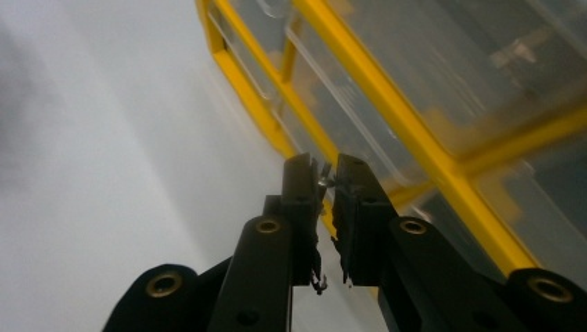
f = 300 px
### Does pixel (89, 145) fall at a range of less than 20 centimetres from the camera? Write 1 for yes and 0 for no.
0

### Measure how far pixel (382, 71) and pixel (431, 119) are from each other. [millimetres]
Best guess: 32 millimetres.

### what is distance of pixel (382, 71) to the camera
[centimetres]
That's 13.9 centimetres.

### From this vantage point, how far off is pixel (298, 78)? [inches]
Somewhere near 8.5 inches.

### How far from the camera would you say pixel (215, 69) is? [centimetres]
Maybe 37.2 centimetres.

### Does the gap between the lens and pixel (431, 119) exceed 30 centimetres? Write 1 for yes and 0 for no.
0

